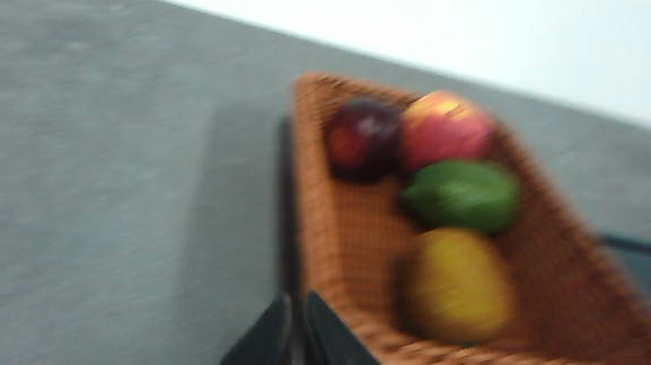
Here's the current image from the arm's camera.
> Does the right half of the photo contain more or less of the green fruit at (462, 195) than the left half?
more
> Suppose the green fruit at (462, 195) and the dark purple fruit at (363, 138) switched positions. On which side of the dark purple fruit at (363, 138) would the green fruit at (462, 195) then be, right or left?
left
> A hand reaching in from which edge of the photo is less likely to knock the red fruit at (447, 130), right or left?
left
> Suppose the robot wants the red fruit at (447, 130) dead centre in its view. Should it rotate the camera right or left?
right
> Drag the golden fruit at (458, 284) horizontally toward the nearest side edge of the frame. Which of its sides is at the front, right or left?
right
